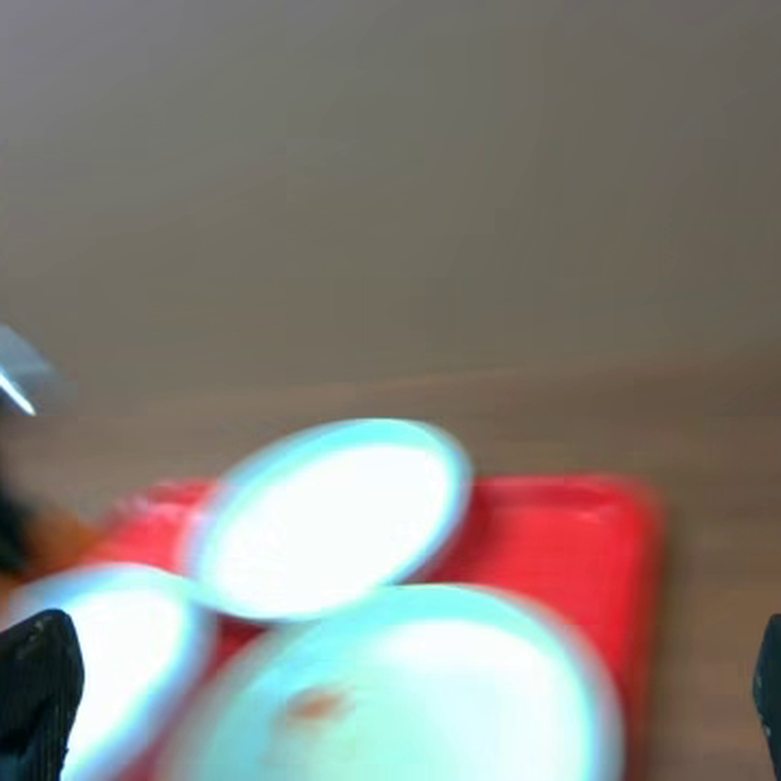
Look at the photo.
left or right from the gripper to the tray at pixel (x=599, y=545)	right
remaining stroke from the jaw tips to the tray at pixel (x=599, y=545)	244 mm
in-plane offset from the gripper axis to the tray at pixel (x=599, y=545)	right 97 mm, down 167 mm
